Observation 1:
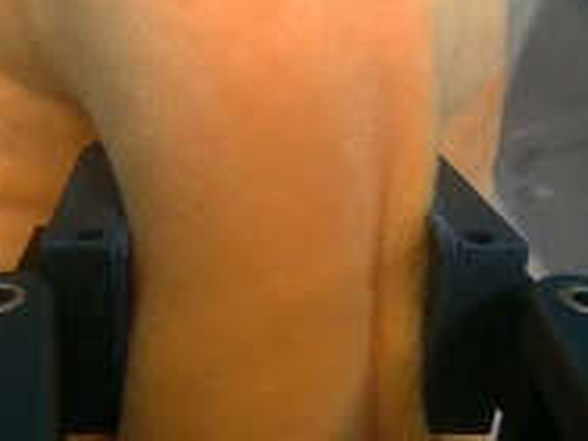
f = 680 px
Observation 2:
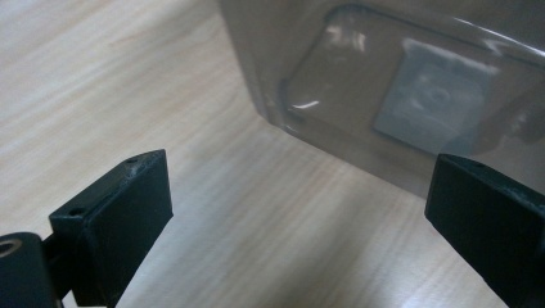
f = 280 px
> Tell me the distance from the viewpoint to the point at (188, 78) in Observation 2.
Approximately 17.8 cm.
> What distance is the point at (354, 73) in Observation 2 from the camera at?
Approximately 17.4 cm.
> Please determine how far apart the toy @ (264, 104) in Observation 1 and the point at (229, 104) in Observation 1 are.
Approximately 0.4 cm.
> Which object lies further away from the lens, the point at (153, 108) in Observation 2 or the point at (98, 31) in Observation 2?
The point at (98, 31) in Observation 2.
